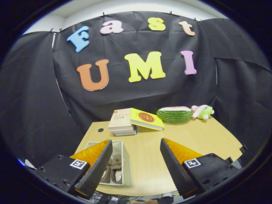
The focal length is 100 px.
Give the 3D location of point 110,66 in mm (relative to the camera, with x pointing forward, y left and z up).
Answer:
(762, 228, 359)

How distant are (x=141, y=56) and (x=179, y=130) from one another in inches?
30.07

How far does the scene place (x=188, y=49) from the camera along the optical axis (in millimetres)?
699

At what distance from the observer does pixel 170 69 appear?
796mm

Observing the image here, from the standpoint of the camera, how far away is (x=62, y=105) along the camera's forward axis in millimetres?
801

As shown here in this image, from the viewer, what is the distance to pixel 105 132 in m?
0.75

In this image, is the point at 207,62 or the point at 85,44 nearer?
the point at 85,44

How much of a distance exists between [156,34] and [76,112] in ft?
4.10

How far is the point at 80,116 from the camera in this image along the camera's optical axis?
93.1 cm

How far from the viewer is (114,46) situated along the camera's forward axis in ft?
2.25

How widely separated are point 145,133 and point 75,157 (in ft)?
2.13

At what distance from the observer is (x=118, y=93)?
86.5cm

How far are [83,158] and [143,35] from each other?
3.156 ft

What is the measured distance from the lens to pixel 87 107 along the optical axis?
891 mm

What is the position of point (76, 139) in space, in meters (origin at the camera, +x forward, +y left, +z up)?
(0.901, 0.720, -0.521)

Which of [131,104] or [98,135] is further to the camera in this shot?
[131,104]

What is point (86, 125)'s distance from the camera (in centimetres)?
97.8

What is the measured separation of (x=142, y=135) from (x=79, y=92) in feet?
2.45

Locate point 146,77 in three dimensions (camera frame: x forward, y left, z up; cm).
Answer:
(82.0, -9.2, 24.9)

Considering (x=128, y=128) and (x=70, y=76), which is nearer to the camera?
(x=128, y=128)

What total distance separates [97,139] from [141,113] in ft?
1.42
